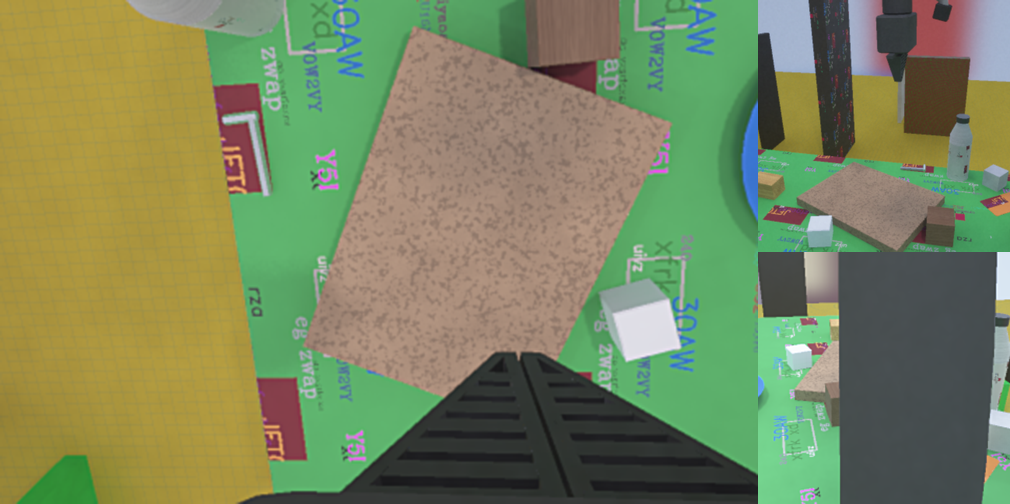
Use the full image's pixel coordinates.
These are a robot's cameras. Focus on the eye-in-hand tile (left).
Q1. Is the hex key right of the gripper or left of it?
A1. left

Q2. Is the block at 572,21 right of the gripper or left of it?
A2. right

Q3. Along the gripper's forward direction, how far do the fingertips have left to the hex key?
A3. 27.2cm

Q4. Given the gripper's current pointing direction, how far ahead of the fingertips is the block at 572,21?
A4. 22.6cm

